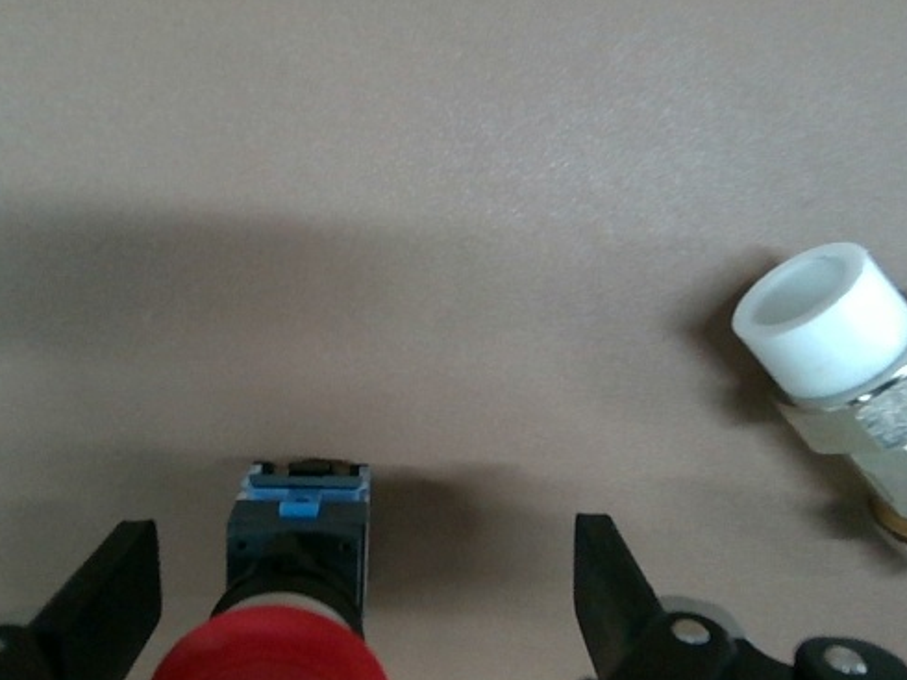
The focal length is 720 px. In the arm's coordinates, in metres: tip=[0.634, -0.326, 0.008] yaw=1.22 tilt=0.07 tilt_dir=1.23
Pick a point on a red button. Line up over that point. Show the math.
Red button: at (289, 629)
Spot straight below the gripper: (369, 535)
Gap right in the picture ≈ -0.012 m
Gap up in the picture ≈ 0.010 m, ignoring height (the point only appears below the landing spot because of the viewpoint)
Picture right, in the arm's axes = (cos(yaw), sin(yaw)) = (cos(1.22), sin(1.22)) = (0.344, 0.939)
Picture up, in the arm's axes = (-sin(yaw), cos(yaw)) = (-0.939, 0.344)
Move = gap right × picture right + gap up × picture up = -0.012 × (0.344, 0.939) + 0.010 × (-0.939, 0.344) = (-0.014, -0.008) m
Target = tip + move = (0.634, -0.326) + (-0.014, -0.008) = (0.620, -0.334) m
Length of the move = √((-0.014)² + (-0.008)²) = 0.016 m
Lined up already (within 0.02 m)? 0.016 < 0.02, so yes
